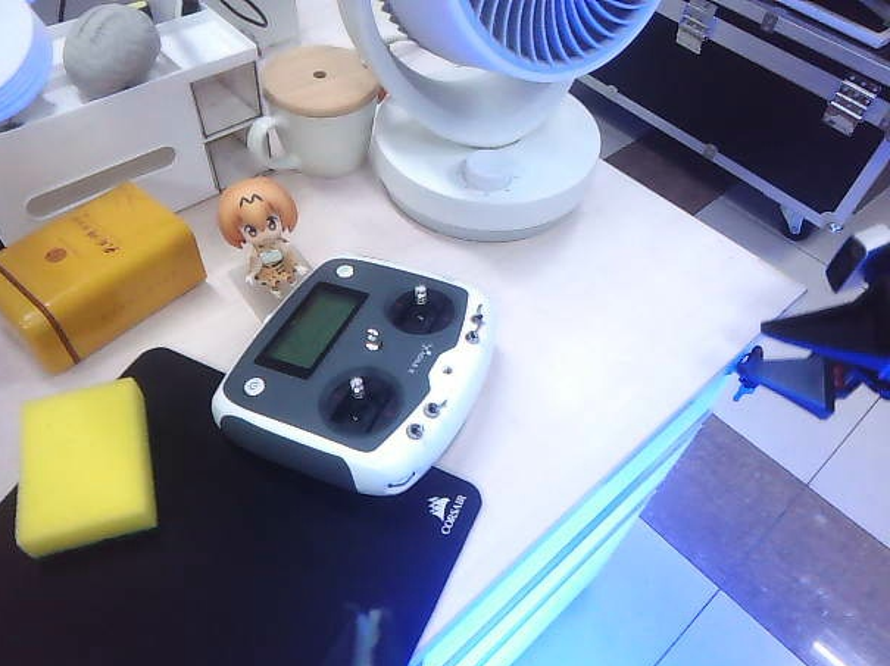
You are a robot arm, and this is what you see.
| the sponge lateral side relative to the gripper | Left. |
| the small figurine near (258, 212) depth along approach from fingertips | 0.393 m. |
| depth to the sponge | 0.397 m. |
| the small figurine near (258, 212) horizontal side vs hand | Left. |
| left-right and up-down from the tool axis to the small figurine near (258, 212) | 0.116 m to the left and 0.060 m down. |
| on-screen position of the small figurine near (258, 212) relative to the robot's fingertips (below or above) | Above. |
